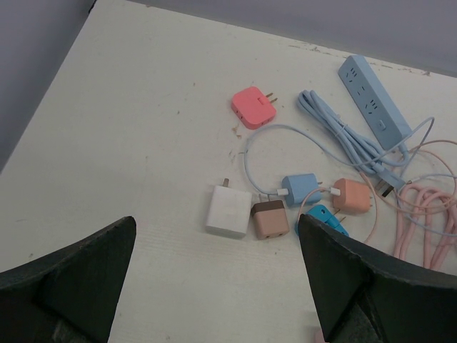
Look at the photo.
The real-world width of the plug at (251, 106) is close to 5.9 centimeters.
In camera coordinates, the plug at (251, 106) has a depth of 44.1 centimeters.
